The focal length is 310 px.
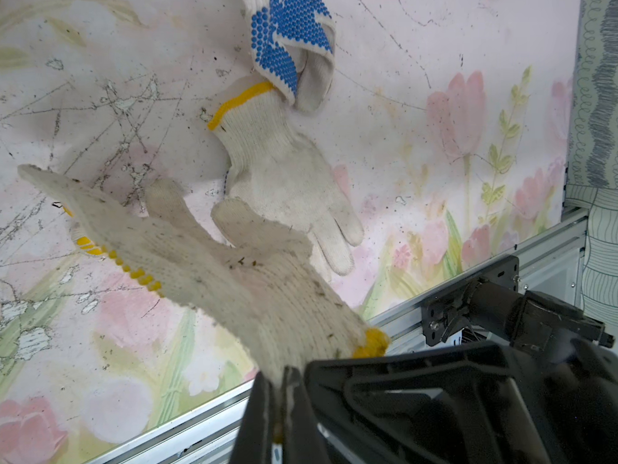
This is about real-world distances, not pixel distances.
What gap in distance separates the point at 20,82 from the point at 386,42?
0.331 metres

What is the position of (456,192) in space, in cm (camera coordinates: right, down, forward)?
(19.6, -5.2, 43.7)

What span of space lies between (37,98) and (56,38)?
4.3cm

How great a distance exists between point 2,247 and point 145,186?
0.361ft

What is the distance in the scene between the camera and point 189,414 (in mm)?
319

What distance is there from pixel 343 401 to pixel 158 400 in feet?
0.890

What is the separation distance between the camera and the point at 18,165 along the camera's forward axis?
20.0 centimetres

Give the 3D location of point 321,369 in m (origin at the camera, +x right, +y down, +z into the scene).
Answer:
(0.004, 0.044, 0.110)

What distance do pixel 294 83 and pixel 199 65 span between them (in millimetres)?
83

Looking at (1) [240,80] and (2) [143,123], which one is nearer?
(2) [143,123]

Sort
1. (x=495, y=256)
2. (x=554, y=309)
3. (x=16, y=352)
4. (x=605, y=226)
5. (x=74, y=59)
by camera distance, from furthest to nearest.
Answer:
(x=605, y=226) → (x=495, y=256) → (x=554, y=309) → (x=16, y=352) → (x=74, y=59)

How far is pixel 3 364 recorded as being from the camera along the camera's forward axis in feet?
0.742

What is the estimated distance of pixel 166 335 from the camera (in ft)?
0.942

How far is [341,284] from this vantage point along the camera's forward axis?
377 mm

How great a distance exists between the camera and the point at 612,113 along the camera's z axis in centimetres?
55.1

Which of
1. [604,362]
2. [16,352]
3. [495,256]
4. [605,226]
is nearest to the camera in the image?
[604,362]

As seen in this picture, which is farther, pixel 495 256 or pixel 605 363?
pixel 495 256

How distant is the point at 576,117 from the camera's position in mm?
589

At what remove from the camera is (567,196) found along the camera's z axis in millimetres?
642

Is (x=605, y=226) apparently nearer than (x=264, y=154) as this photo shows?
No

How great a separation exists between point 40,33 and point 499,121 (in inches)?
20.40

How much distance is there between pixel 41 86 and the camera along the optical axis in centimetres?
19.7

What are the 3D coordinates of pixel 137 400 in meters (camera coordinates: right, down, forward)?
(-0.167, 0.153, 0.288)
